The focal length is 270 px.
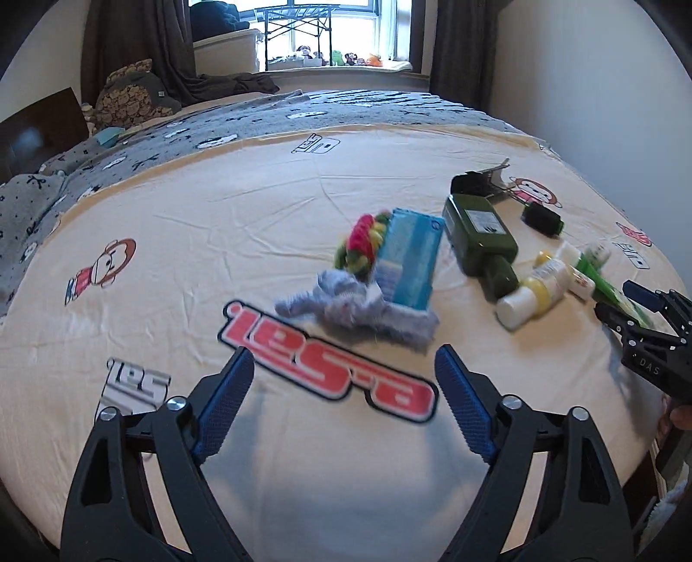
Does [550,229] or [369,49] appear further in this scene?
[369,49]

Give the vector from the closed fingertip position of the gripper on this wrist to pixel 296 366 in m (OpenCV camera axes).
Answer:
(-0.028, 0.015, 0.015)

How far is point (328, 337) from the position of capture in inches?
6.29

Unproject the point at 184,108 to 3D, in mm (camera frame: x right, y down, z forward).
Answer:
(-872, -914, 1012)

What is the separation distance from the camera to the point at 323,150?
37.8 cm

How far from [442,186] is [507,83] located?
1681mm

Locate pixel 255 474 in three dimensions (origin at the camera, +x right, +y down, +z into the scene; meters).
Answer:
(-0.045, 0.097, 0.100)

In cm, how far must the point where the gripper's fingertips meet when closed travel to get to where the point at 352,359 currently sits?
2.3

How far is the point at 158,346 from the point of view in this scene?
0.148 meters

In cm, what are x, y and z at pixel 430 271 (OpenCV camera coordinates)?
(5.4, -0.5, 16.8)

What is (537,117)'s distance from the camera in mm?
1037

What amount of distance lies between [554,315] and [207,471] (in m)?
0.259

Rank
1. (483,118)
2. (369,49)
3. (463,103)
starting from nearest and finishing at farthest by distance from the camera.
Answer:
(483,118), (463,103), (369,49)

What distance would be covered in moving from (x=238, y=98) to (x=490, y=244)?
1373 millimetres

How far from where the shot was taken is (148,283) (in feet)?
0.629

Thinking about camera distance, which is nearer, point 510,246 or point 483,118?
point 510,246

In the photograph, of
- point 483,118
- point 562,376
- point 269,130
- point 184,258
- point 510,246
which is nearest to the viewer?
point 562,376

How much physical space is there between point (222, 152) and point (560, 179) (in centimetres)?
64.3

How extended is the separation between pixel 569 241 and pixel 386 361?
0.276 m

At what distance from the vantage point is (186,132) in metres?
0.572

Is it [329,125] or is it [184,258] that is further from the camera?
[329,125]

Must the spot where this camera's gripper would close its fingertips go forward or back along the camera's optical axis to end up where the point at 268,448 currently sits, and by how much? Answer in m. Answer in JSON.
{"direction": "back", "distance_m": 0.020}

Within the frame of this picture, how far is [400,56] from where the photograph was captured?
4.295 feet

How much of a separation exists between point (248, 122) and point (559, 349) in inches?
27.71

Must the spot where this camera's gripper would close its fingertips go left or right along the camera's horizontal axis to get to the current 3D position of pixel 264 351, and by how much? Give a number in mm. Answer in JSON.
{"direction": "left", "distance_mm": 50}

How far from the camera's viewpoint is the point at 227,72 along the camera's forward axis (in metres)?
1.067

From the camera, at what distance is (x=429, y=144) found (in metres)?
0.420
